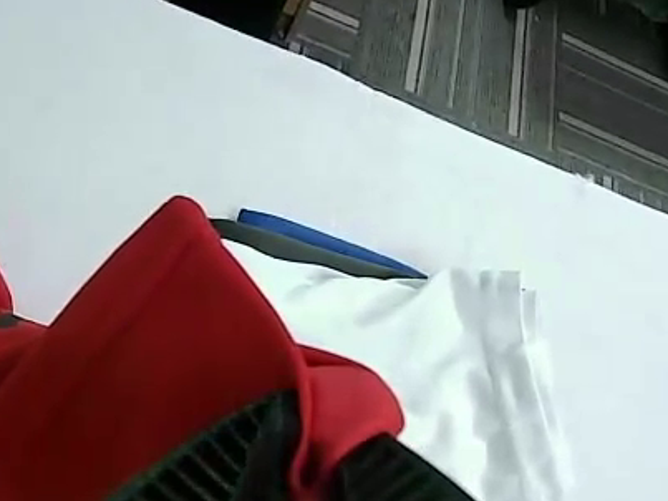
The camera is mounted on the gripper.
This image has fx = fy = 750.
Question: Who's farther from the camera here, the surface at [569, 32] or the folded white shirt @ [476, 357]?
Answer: surface at [569, 32]

